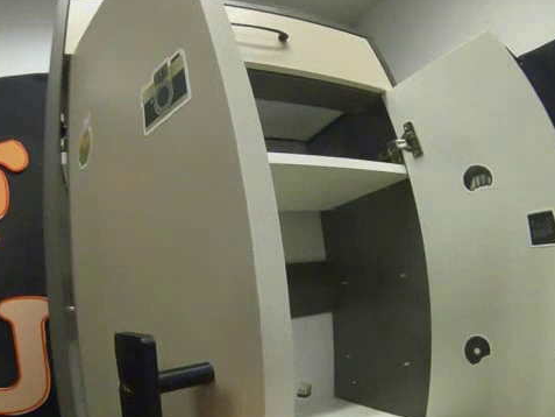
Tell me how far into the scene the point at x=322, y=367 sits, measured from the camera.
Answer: It's roughly 34.0 cm from the lens.
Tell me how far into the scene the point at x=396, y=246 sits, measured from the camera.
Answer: It's roughly 28.4 cm from the lens.
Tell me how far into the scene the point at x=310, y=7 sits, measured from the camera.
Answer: It's roughly 105.8 cm from the lens.
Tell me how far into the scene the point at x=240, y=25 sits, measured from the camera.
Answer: It's roughly 22.8 cm from the lens.
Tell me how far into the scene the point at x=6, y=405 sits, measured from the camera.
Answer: It's roughly 23.6 cm from the lens.
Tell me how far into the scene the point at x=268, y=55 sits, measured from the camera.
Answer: It's roughly 23.1 cm from the lens.
